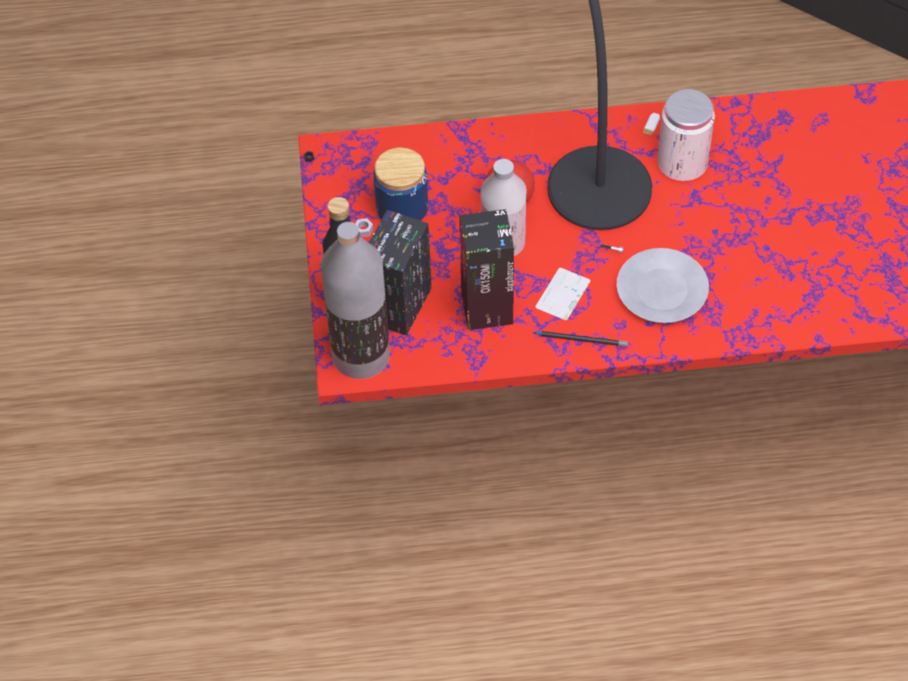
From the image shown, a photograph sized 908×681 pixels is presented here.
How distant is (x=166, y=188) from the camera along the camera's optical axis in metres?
3.938

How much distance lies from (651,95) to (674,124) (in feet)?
3.449

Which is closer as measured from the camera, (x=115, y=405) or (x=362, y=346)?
(x=362, y=346)

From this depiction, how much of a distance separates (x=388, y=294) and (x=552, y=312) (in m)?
0.267

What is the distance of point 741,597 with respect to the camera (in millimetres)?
3397

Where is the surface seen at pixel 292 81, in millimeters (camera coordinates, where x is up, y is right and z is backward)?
(548, -342, -4096)

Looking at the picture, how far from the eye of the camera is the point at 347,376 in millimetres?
2922

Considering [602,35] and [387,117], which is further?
[387,117]

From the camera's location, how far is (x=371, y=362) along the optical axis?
2.892 meters

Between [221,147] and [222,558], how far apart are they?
3.137ft

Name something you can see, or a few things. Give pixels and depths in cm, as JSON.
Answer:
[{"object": "nut", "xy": [366, 224], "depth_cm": 307.7}, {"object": "plug", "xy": [651, 124], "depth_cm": 318.0}]

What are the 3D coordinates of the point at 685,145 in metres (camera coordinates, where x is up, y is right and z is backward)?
(0.306, 0.364, -3.045)

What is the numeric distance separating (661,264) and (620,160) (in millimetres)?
210

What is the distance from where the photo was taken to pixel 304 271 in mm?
3815

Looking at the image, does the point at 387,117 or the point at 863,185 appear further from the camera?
the point at 387,117

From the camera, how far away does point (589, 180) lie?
3105 millimetres

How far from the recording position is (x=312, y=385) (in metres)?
3.663

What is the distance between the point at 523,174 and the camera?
3.050 m
